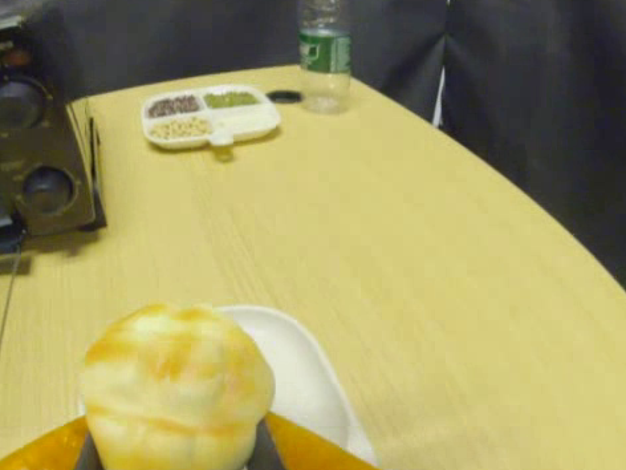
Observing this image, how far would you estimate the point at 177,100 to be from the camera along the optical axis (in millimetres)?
501

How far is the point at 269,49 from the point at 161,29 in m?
0.224

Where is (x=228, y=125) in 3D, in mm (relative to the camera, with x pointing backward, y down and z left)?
(-449, -138, 88)

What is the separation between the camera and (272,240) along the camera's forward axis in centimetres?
32.7

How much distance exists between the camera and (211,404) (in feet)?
0.383

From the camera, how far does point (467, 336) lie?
270 mm

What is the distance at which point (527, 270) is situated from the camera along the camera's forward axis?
0.325 m

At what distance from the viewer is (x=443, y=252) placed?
0.332 metres

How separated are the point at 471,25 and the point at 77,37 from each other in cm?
82.3

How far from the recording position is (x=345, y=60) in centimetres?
49.3

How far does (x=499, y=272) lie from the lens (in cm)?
32.0

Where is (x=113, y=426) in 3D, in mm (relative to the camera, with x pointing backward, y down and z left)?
(-103, 66, 55)

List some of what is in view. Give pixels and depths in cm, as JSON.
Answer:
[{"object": "white plate", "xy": [309, 392], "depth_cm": 22.5}, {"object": "table", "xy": [448, 299], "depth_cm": 29.5}, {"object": "bun", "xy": [177, 398], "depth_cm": 11.2}]

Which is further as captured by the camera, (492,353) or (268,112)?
(268,112)

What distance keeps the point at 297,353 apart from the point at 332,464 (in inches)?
5.48

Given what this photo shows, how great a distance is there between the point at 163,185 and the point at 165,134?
0.292 feet

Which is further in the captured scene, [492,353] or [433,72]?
[433,72]

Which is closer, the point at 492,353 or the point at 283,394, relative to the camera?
the point at 283,394
